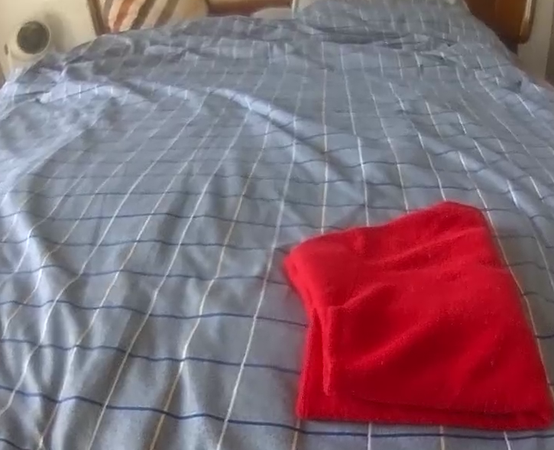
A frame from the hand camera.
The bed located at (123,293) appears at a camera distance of 41.8 cm.
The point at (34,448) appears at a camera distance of 28.0 cm.
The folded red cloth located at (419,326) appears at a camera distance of 30.7 cm.
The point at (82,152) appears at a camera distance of 71.5 cm.
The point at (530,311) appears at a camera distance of 37.4 cm.
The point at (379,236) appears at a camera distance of 45.3 cm.
